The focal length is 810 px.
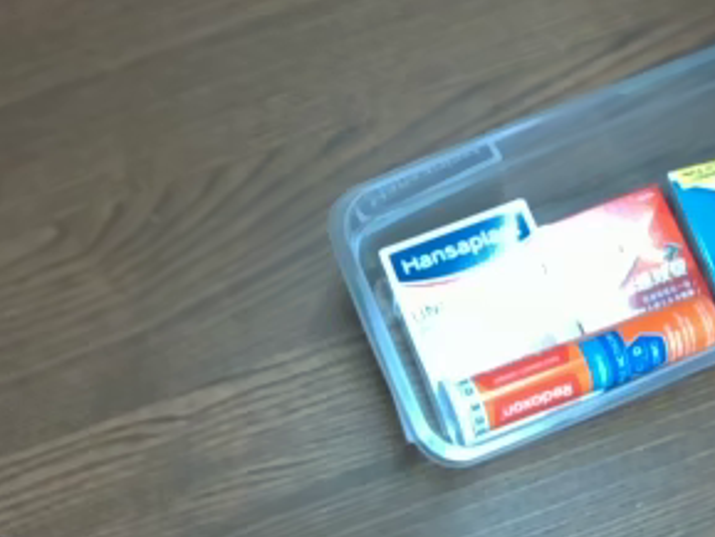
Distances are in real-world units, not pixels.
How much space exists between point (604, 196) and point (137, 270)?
271mm

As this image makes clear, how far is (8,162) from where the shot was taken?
49.2 centimetres

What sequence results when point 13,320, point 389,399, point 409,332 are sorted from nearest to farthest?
point 409,332 → point 389,399 → point 13,320

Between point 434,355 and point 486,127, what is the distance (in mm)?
157

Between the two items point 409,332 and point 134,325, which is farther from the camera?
point 134,325

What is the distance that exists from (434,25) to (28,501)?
0.359 meters

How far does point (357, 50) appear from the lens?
19.77 inches

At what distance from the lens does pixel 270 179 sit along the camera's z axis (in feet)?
1.566

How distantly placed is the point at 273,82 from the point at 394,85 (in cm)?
7.4

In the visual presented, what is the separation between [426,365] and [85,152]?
0.812ft

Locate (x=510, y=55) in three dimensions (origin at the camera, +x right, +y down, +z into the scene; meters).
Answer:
(0.095, -0.130, 0.494)

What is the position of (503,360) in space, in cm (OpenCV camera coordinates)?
(7.2, 4.5, 39.1)

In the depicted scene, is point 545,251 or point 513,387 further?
point 545,251

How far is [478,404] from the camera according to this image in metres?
0.358

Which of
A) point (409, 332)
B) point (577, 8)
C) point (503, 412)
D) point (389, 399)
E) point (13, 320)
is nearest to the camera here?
point (503, 412)

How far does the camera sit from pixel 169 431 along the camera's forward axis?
0.433 m

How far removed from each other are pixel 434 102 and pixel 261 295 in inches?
6.14

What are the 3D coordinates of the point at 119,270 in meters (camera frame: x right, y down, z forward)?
(-0.134, 0.002, 0.465)

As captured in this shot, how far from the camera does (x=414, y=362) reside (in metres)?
0.403

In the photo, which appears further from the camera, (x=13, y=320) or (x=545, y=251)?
(x=13, y=320)

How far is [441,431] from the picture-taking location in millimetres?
387

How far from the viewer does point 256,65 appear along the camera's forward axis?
0.503 metres

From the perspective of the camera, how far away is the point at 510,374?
0.363 meters
